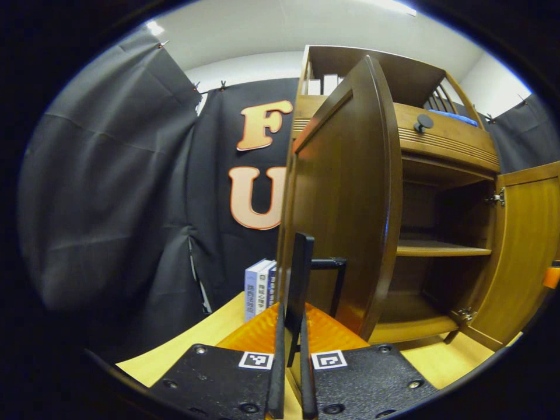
> Give me the depth of the spot at (408,188).
around 59.0 cm
> the spot at (359,255) vs the spot at (156,127), which is further away
the spot at (156,127)
> What distance is the spot at (168,244) from the camera at?
around 75.4 cm
> how far is it the spot at (168,244) to the spot at (359,255)
around 87.0 cm
> Checking: how far is the spot at (167,282) from my camera right now?
around 69.2 cm
> From the camera, how far is the spot at (275,156)?
around 81.1 cm
> Tell me the distance between the spot at (278,128) and the spot at (275,156).
around 16.5 cm
> Judging from the image, how far is the spot at (408,188) from the spot at (156,127)?
around 113.3 cm
